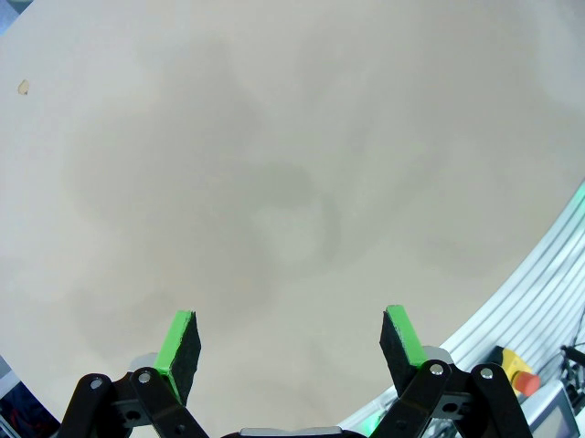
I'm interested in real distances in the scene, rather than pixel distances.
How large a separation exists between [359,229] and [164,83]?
21.8 centimetres

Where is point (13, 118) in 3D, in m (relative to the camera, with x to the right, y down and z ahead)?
(-0.294, -0.112, 0.248)

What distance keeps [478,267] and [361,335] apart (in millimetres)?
142

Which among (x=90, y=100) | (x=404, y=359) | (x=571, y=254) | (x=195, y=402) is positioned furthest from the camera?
(x=571, y=254)

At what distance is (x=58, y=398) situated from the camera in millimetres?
283

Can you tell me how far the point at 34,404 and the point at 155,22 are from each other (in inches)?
64.45

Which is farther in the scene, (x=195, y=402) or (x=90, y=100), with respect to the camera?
(x=195, y=402)

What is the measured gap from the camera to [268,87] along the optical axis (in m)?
0.270

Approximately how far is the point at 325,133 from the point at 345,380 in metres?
0.240

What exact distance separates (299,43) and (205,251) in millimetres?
204

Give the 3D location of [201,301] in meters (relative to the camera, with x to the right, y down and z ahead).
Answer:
(-0.081, 0.070, 0.285)

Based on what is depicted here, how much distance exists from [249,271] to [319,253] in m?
0.064

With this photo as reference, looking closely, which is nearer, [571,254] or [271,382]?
[271,382]

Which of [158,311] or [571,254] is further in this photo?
[571,254]

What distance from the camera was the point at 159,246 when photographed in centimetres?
27.7

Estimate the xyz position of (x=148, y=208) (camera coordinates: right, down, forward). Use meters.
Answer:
(-0.125, -0.014, 0.272)

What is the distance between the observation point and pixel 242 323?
29.1cm

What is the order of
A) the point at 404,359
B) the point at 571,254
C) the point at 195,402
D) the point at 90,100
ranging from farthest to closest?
the point at 571,254 > the point at 195,402 > the point at 90,100 > the point at 404,359

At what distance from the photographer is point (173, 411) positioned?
77mm

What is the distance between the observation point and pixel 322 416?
1.017ft

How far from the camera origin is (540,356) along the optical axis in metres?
0.496

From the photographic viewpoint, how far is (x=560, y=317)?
1.608ft

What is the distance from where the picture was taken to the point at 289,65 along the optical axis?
0.883 feet
